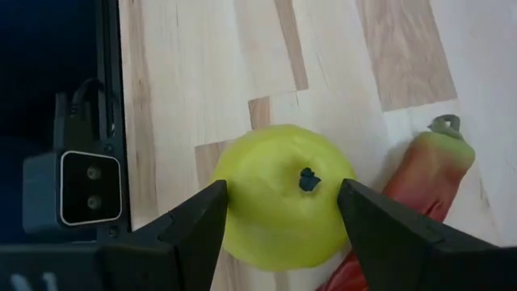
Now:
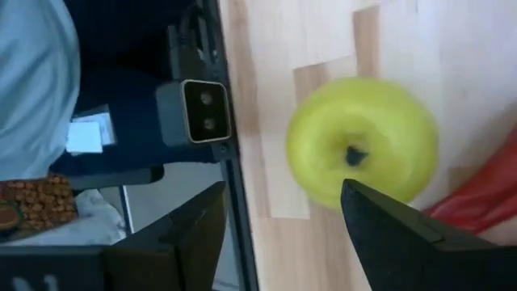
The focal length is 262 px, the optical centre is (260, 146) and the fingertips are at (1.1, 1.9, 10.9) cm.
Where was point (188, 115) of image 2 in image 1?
[63, 192]
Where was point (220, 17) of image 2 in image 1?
[122, 94]
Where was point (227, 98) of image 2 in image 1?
[121, 174]
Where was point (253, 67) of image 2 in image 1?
[153, 142]
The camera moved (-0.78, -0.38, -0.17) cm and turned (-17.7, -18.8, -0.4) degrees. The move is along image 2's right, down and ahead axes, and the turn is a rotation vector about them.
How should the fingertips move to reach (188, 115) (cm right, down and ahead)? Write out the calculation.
Same point in image 1: (63, 192)
Lens distortion: small, but there's too little parallax to triangulate reliably
Estimated depth ≈ 16.9 cm
Right of the camera = (x − centre x) × depth ÷ focal length = (188 − 260) × 16.9 ÷ 262 = -4.6 cm
Down from the camera = (y − centre y) × depth ÷ focal length = (115 − 146) × 16.9 ÷ 262 = -2.0 cm
From the fingertips = (right, down, depth) − fingertips = (-4.6, -2.0, 16.9) − (1.1, 1.9, 10.9) = (-5.7, -3.9, 6.0) cm
Between the fingers? no
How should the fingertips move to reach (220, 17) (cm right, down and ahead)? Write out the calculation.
Same point in image 1: (122, 94)
Lens distortion: small
Without the rotation = (122, 94) rotated by (17.7, 18.8, 0.4) degrees = (211, 12)
Parallax in x = 211 − 220 = -9 px, too small to triangulate
Estimated depth ≈ 20.4 cm
Right of the camera = (x − centre x) × depth ÷ focal length = (220 − 260) × 20.4 ÷ 262 = -3.1 cm
Down from the camera = (y − centre y) × depth ÷ focal length = (17 − 146) × 20.4 ÷ 262 = -10.0 cm
From the fingertips = (right, down, depth) − fingertips = (-3.1, -10.0, 20.4) − (1.1, 1.9, 10.9) = (-4.2, -11.9, 9.5) cm
Between the fingers? no
